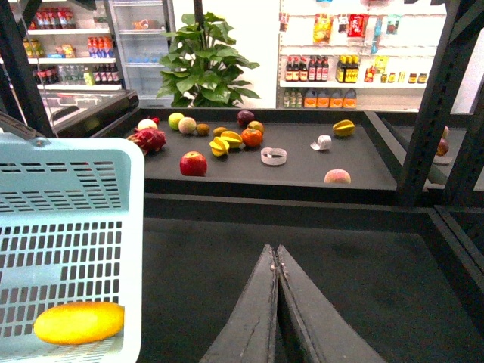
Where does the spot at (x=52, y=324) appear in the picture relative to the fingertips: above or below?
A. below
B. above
A
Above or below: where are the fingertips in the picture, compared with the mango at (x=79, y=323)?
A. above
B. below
A
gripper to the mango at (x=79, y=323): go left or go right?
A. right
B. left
B
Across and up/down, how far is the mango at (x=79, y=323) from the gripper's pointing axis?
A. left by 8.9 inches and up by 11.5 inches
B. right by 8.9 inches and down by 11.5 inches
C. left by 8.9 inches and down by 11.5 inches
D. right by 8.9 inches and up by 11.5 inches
C
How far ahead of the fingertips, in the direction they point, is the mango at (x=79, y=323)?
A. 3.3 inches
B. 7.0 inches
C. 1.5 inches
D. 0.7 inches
B
